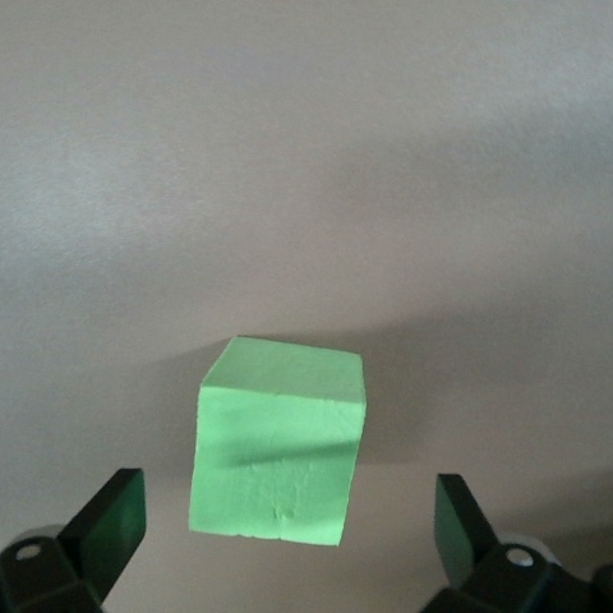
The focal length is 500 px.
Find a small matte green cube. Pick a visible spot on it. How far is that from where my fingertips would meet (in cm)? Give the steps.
Where the fingertips would meet: at (290, 499), depth ≈ 16.4 cm
Small matte green cube: at (280, 441), depth ≈ 17.9 cm
Ahead = object depth − fingertip depth = 17.9 − 16.4 = 1.5 cm
Right of the fingertips ≈ -0.5 cm
Down from the fingertips ≈ -1.5 cm
Total distance = √(ahead² + right² + down²) = √(1.5² + (-0.5)² + (-1.5)²) = 2.2 cm
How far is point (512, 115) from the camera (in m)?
0.205
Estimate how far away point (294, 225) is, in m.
0.217
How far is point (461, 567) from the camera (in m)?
0.121
